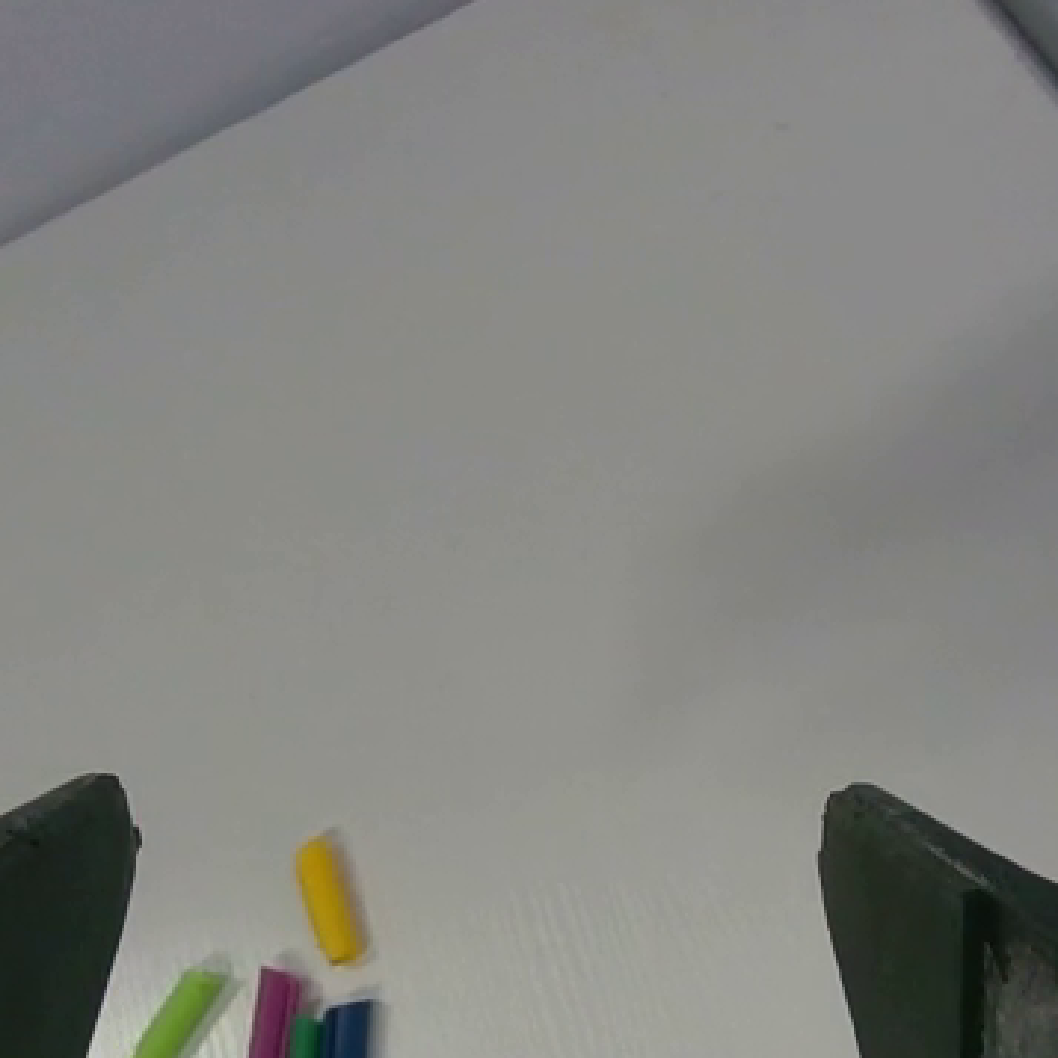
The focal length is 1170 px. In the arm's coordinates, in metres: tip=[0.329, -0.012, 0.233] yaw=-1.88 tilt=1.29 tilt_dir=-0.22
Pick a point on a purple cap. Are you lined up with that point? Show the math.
Purple cap: at (277, 997)
Where the gripper would land, going straight down: (738, 997)
Offset right in the picture ≈ -0.148 m
Offset up in the picture ≈ 0.003 m
Picture right, in the arm's axes = (cos(yaw), sin(yaw)) = (cos(-1.88), sin(-1.88)) = (-0.304, -0.953)
Picture up, in the arm's axes = (-sin(yaw), cos(yaw)) = (0.953, -0.304)
Move = offset right × picture right + offset up × picture up = -0.148 × (-0.304, -0.953) + 0.003 × (0.953, -0.304) = (0.048, 0.140) m
Goal = tip + move = (0.329, -0.012) + (0.048, 0.140) = (0.377, 0.128) m
Distance to move = √(0.048² + 0.140²) = 0.148 m
Lined up (within 0.02 m)? 0.148 ≥ 0.02, so no
